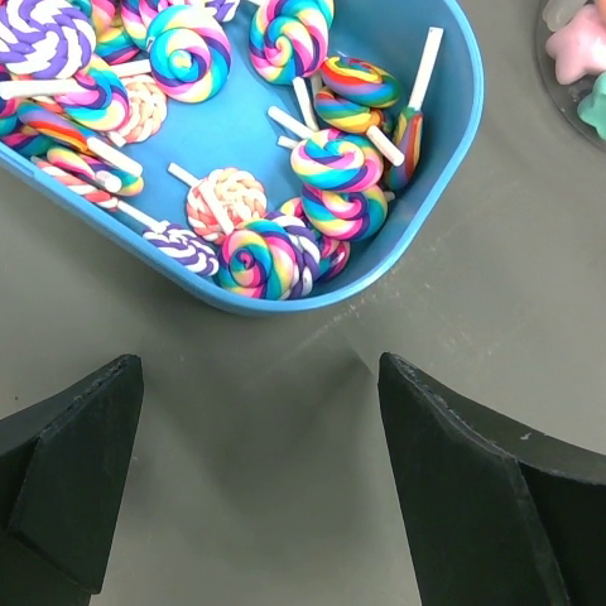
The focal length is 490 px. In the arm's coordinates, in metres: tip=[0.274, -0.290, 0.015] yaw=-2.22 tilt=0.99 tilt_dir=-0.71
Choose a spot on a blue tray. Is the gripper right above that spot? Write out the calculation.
Blue tray: at (227, 131)
Going straight down, the gripper lands at: (250, 366)
Offset right in the picture: about -0.010 m
Offset up in the picture: about 0.091 m
Picture right, in the arm's axes = (cos(yaw), sin(yaw)) = (cos(-2.22), sin(-2.22)) = (-0.605, -0.797)
Picture up, in the arm's axes = (-sin(yaw), cos(yaw)) = (0.797, -0.605)
Move = offset right * picture right + offset up * picture up = -0.010 * (-0.605, -0.797) + 0.091 * (0.797, -0.605) = (0.079, -0.047) m
Goal = tip + move = (0.274, -0.290) + (0.079, -0.047) = (0.353, -0.337) m
Length of the move = sqrt(0.079^2 + (-0.047)^2) = 0.092 m
Lined up (within 0.02 m)? 0.092 >= 0.02, so no
